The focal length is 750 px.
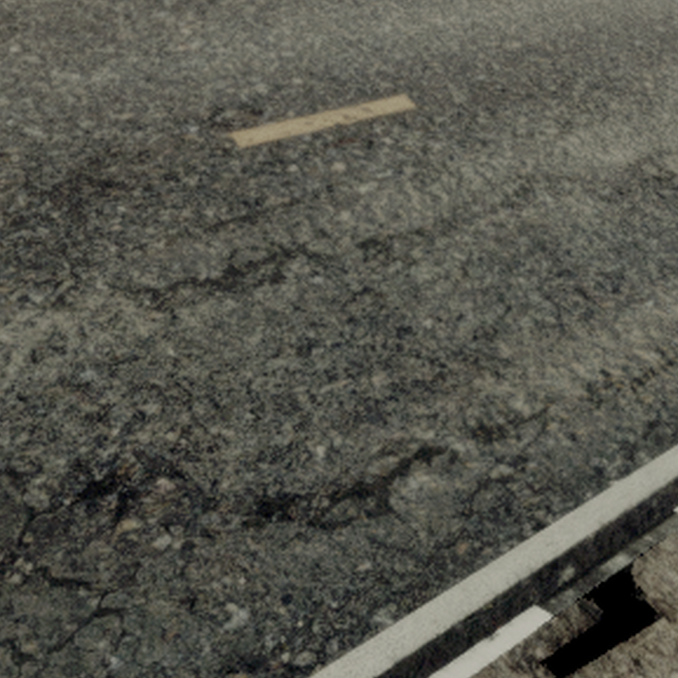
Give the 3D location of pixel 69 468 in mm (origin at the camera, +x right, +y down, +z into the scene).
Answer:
(-1394, 669, 3704)

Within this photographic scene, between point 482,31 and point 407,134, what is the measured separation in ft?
7.17

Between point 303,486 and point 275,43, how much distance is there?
4412mm

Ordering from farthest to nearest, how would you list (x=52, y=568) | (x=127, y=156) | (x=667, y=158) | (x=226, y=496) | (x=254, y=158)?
(x=667, y=158)
(x=254, y=158)
(x=127, y=156)
(x=226, y=496)
(x=52, y=568)

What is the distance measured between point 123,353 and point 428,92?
4.02 m

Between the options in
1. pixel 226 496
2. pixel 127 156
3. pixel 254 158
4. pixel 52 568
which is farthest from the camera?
pixel 254 158

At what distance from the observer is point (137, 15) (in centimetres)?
679

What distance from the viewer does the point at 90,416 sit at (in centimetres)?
394

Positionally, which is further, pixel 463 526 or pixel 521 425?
pixel 521 425

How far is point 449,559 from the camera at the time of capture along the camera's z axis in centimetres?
403

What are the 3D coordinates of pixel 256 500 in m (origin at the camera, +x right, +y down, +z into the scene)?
(-0.44, 0.88, 3.90)

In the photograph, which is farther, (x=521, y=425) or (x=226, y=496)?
(x=521, y=425)

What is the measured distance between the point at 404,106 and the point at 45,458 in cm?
446

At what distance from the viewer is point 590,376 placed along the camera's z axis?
5.29 metres

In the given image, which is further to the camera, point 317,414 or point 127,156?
point 127,156

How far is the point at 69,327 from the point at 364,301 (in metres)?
1.91

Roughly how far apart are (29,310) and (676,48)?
7.58m

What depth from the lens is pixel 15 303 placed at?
4308 millimetres

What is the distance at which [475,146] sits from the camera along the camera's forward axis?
6710 millimetres

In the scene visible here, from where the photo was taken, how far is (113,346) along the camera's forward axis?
4298 millimetres

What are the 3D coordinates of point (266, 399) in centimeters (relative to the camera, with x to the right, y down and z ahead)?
(-43, 38, 436)

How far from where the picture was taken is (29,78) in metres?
5.79

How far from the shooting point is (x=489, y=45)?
26.1 feet
